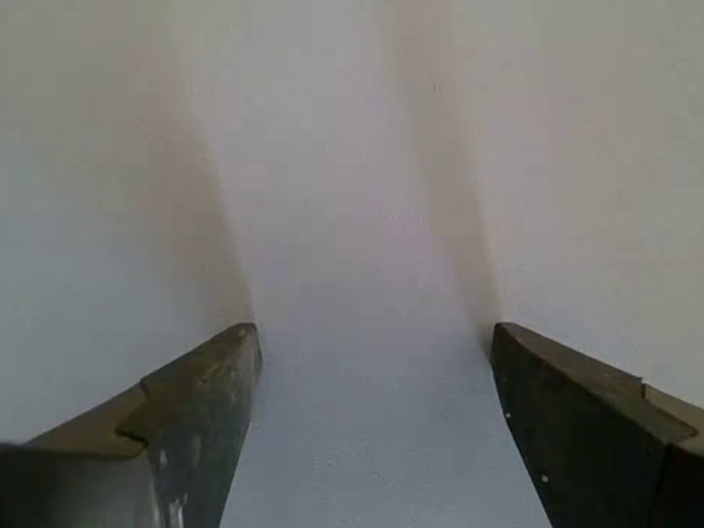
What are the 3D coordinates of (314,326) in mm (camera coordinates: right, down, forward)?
(-9, 15, 111)

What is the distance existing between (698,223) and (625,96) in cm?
3.5

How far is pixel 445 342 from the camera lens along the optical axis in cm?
11.2

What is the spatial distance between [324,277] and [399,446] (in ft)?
0.140

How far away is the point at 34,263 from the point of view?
0.111 metres

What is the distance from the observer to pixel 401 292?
11.3cm

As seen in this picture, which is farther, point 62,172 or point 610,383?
point 62,172

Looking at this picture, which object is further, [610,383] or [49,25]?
[49,25]

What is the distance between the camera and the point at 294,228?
113 millimetres

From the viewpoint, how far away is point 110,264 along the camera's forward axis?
0.111 meters

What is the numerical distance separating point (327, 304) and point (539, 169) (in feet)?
0.197

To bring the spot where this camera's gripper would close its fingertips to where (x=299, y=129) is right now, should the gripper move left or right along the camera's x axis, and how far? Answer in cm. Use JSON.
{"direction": "left", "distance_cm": 2.0}

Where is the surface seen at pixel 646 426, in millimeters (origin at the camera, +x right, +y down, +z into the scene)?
(39, 21, 64)

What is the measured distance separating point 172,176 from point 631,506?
109 mm

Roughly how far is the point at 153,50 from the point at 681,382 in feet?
0.490

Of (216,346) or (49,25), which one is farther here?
(49,25)

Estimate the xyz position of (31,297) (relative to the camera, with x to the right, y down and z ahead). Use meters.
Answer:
(-0.076, 0.008, 0.110)

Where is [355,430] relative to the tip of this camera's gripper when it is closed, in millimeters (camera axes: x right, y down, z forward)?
(-6, 19, 1)

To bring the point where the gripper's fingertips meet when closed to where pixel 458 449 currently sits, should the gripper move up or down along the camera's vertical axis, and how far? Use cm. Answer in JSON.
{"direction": "down", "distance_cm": 2.4}

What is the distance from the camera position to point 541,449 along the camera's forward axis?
91 millimetres

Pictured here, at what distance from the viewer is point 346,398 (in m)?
0.110

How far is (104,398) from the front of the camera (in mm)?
109

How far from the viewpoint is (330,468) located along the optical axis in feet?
0.358

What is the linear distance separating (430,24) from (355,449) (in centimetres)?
10.4

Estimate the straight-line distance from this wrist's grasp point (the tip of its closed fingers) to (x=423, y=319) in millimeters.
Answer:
12
